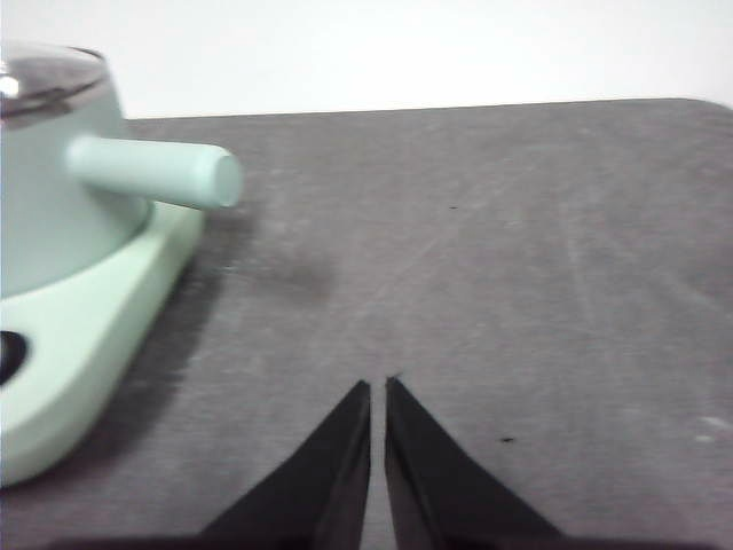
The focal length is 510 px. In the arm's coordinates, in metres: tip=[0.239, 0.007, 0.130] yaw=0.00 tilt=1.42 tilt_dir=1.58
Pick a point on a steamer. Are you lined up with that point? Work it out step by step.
Steamer: pixel (50, 183)
Going straight down, the gripper lands: below the image
Offset right in the image ≈ -0.160 m
Offset up in the image ≈ 0.153 m
Image right, in the arm's axes = (cos(yaw), sin(yaw)) = (cos(0.00), sin(0.00)) = (1.000, 0.000)
Image up, in the arm's axes = (-sin(yaw), cos(yaw)) = (0.000, 1.000)
Move = offset right × image right + offset up × image up = -0.160 × (1.000, 0.000) + 0.153 × (0.000, 1.000) = (-0.160, 0.153) m
New position = tip + move = (0.239, 0.007) + (-0.160, 0.153) = (0.079, 0.160) m
Length of the move = √((-0.160)² + 0.153²) = 0.221 m
Lined up (within 0.02 m)? 0.221 ≥ 0.02, so no
